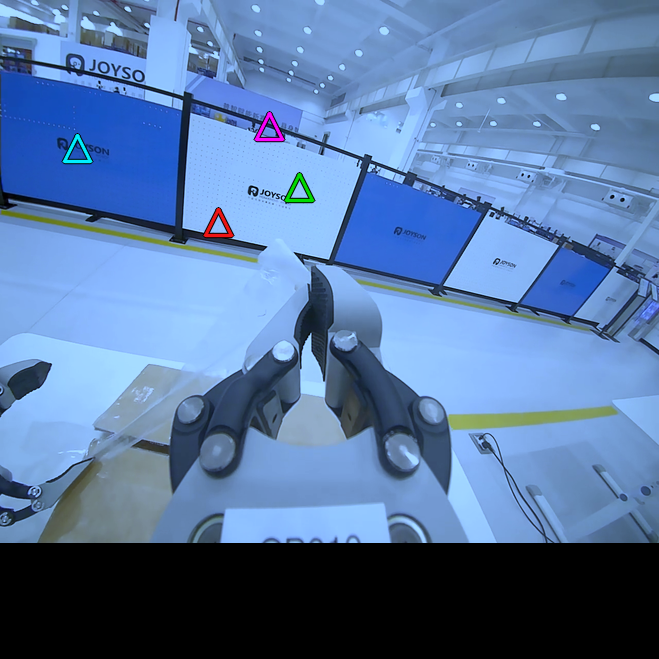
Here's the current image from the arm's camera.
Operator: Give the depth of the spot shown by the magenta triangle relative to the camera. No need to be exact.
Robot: 6 ft
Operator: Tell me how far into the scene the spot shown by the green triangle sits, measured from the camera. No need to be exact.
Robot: 7 ft
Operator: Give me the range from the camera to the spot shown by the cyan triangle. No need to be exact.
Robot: 6 ft
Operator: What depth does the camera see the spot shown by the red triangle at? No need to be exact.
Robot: 7 ft
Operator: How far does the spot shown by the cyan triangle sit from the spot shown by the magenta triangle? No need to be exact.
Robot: 5 ft
